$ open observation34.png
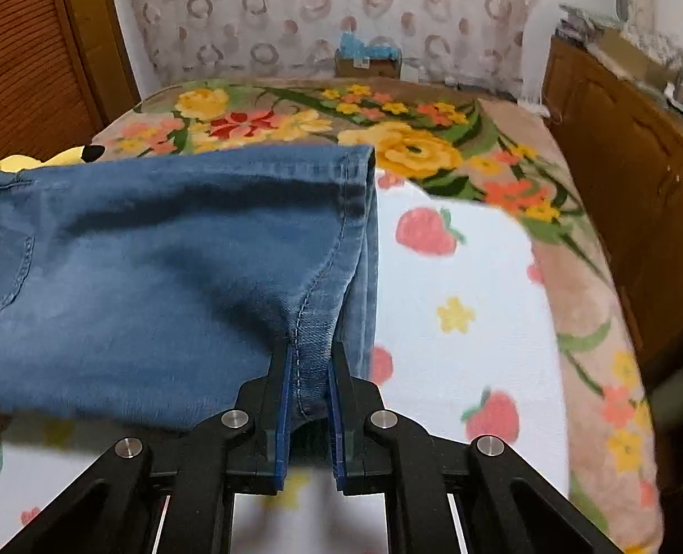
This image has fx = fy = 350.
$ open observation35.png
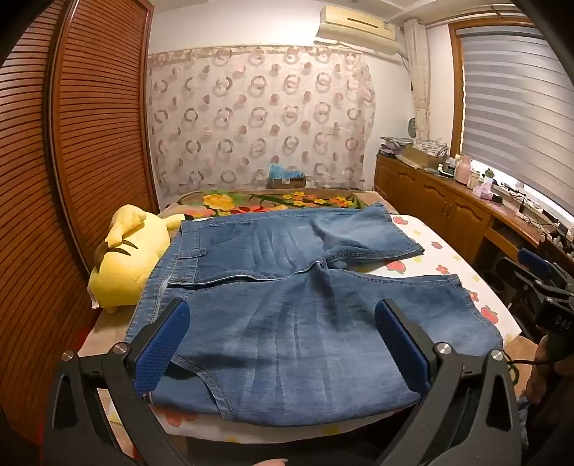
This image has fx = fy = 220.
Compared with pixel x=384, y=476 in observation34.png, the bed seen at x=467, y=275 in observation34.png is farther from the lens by 0.16 metres.
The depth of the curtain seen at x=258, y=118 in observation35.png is 1.85 metres.
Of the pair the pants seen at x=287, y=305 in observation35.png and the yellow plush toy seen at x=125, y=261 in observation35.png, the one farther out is the yellow plush toy.
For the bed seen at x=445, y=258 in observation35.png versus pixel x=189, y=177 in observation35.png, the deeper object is pixel x=189, y=177 in observation35.png.
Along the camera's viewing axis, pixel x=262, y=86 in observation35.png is 1.69 metres out.
